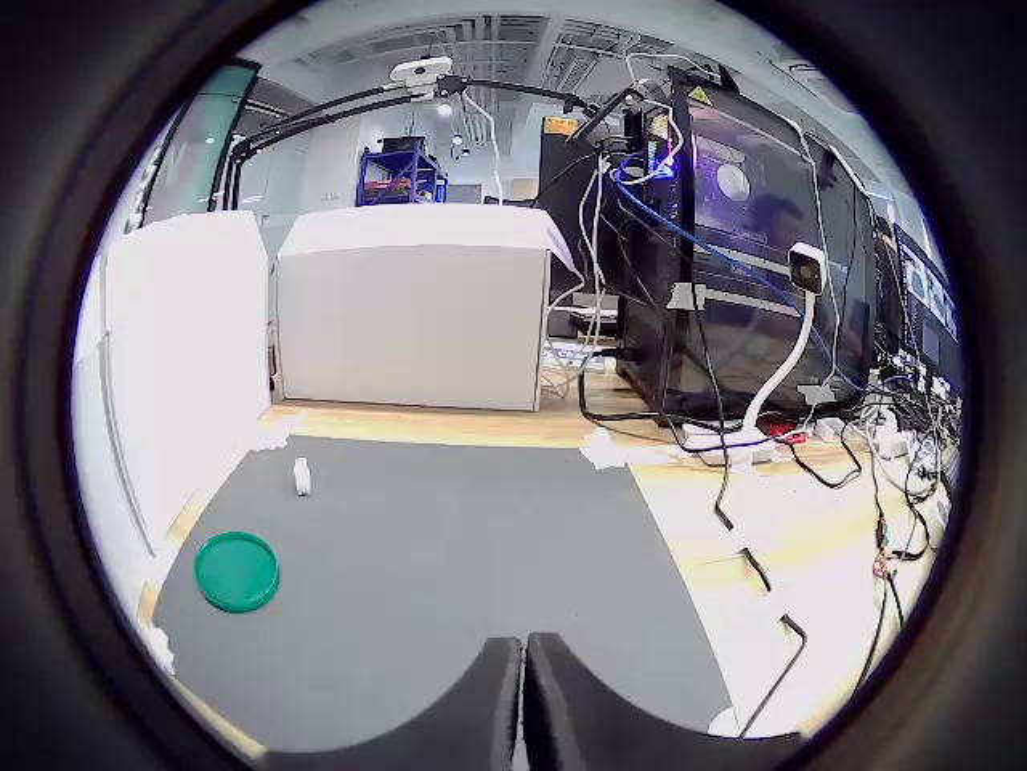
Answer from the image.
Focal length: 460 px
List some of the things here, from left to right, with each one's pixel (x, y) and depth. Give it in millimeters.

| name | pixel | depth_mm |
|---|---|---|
| green round lid | [236, 572] | 227 |
| small white bottle | [302, 481] | 342 |
| gray mat | [398, 561] | 284 |
| white cardboard box | [411, 304] | 494 |
| blue metal shelf | [413, 174] | 4363 |
| white webcam | [419, 76] | 399 |
| white webcam | [807, 264] | 365 |

